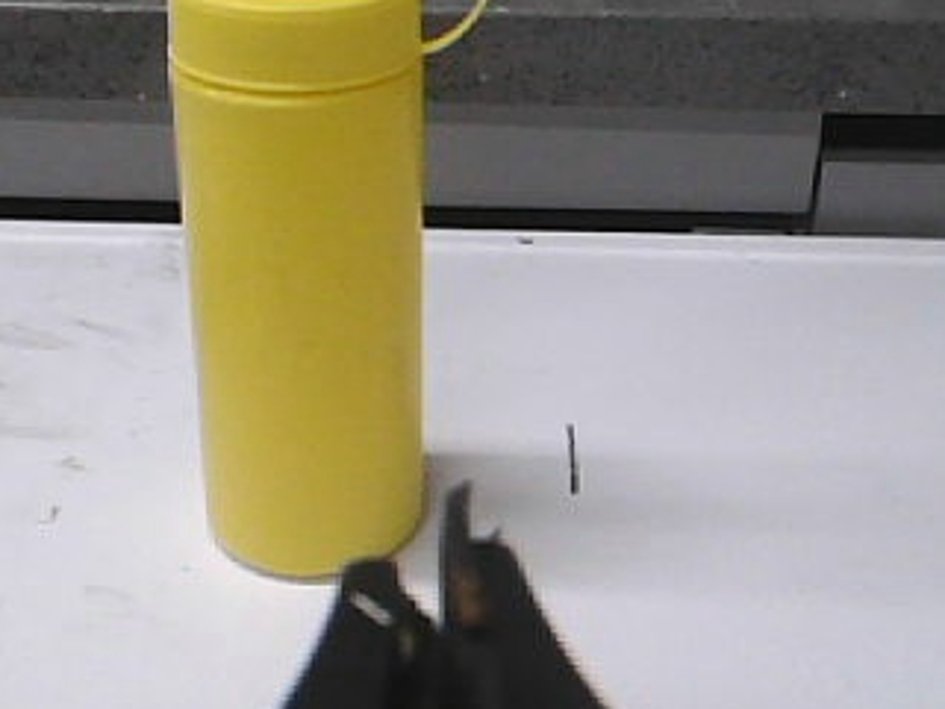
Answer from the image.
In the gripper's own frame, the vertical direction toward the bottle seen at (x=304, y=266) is down.
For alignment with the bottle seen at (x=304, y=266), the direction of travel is left.
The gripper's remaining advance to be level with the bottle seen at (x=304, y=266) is 0.23 m.
